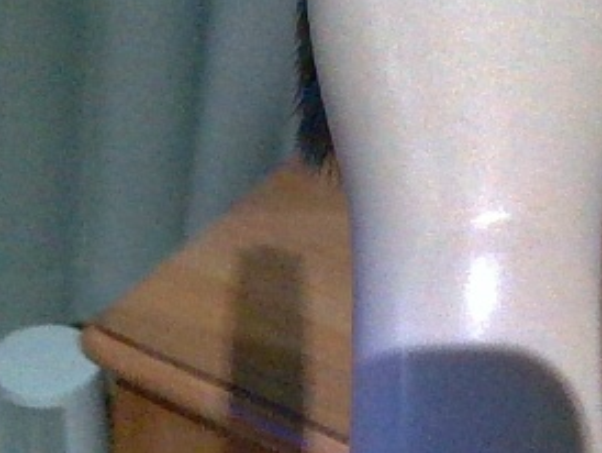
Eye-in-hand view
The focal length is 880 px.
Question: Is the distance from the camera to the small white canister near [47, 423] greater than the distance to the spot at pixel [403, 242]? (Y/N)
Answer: Y

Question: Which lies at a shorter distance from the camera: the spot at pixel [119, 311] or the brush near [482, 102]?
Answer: the brush near [482, 102]

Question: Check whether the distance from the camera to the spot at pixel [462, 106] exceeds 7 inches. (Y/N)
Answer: N

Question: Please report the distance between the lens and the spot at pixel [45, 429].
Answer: 0.745 metres

